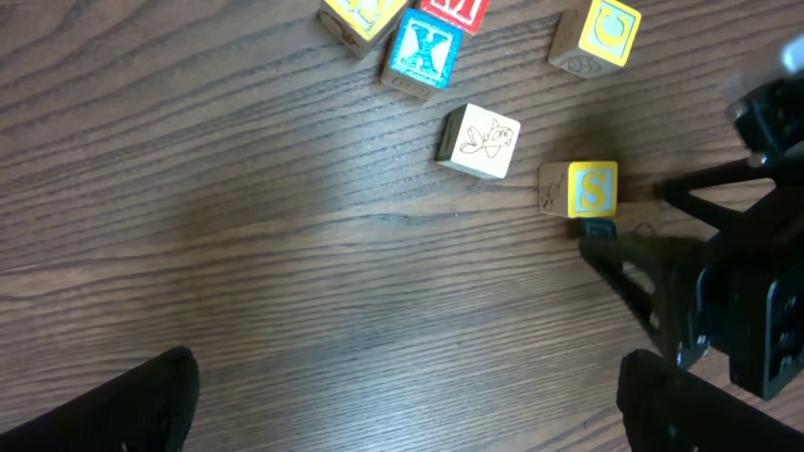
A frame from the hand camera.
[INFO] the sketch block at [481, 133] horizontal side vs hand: right
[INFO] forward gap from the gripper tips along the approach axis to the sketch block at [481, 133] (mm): 133
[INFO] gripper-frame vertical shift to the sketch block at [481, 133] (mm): 24 up
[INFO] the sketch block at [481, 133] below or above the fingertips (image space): above
